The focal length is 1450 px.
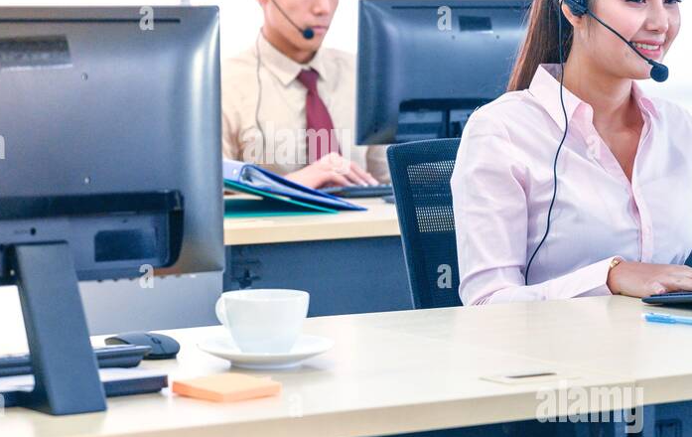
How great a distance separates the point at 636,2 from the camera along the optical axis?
7.78 ft

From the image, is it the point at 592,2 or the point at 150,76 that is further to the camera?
the point at 592,2

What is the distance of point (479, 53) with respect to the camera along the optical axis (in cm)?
342

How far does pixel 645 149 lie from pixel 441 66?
3.26 feet

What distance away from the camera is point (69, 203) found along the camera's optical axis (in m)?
1.63

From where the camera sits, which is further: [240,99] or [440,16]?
[240,99]

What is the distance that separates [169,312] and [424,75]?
2.66ft

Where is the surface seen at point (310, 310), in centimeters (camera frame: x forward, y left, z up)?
(315, 8, -20)

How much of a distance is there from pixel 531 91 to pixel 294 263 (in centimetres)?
81

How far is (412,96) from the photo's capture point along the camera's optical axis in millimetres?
3366

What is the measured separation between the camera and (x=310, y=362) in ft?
5.68

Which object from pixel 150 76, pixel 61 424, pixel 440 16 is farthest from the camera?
pixel 440 16

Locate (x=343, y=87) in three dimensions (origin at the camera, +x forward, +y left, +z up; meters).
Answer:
(4.16, 0.01, 0.37)

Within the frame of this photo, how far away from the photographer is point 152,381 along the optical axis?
1558 millimetres

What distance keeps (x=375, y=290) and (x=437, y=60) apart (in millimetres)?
568

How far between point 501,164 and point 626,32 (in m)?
0.30

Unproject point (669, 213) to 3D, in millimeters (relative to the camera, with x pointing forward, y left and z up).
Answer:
(2436, -539, 9)

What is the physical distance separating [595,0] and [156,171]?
39.6 inches

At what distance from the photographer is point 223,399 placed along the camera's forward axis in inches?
58.8

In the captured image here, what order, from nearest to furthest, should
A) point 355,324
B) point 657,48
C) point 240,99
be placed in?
point 355,324 < point 657,48 < point 240,99

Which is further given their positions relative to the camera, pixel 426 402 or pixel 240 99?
pixel 240 99

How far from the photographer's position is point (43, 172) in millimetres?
1601

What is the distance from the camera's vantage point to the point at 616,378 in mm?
1605
